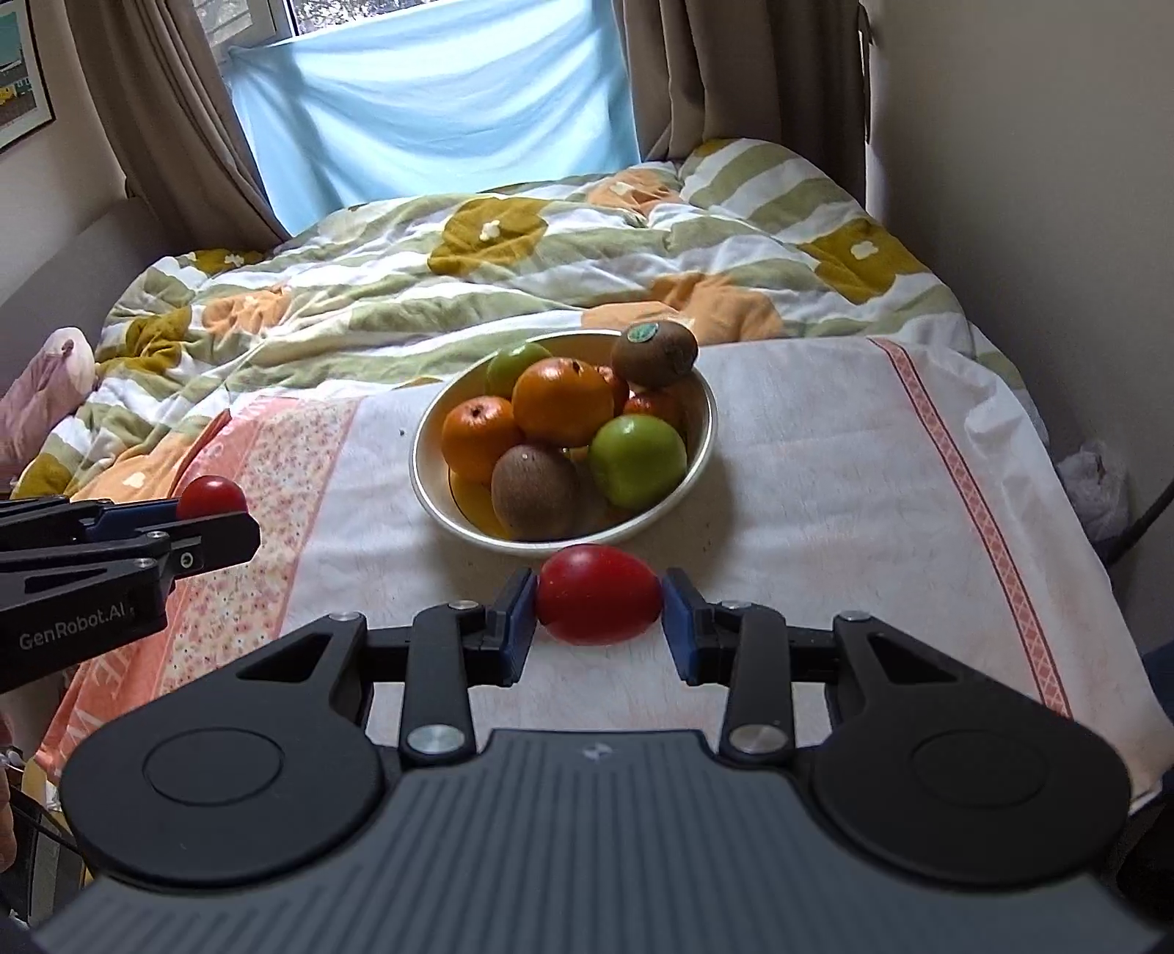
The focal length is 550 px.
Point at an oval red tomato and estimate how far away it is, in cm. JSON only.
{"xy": [599, 604], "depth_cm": 13.0}
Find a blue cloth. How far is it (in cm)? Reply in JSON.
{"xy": [441, 96], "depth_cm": 127.8}
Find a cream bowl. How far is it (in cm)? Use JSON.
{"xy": [699, 434], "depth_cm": 34.1}
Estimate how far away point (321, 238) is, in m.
1.262
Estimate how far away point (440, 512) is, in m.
0.310
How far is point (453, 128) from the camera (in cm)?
134.6
